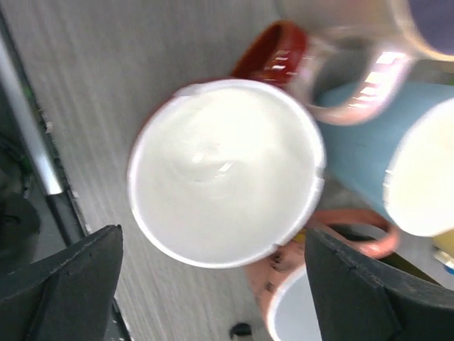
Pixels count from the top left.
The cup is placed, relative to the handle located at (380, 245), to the left in this shot.
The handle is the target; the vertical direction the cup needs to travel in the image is down.
